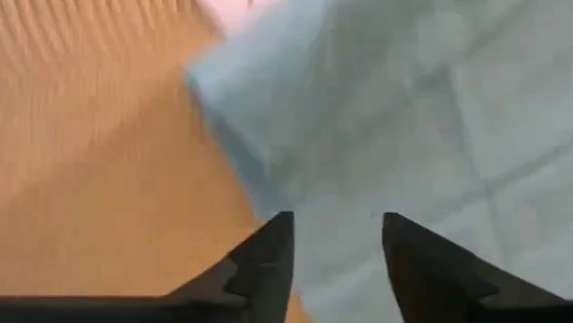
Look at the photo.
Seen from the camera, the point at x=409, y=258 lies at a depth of 3.2 in.
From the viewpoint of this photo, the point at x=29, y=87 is 5.3 in away.
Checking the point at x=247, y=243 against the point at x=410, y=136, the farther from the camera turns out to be the point at x=410, y=136.
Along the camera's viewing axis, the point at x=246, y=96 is 5.9 in out.
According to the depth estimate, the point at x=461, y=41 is 6.4 in from the camera.
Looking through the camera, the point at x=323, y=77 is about 6.0 in away.
